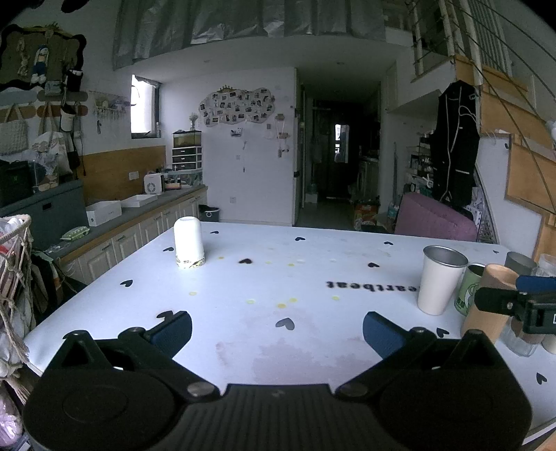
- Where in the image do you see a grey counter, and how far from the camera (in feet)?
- (165, 200), 7.3 feet
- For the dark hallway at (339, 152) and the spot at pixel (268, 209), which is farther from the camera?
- The dark hallway at (339, 152).
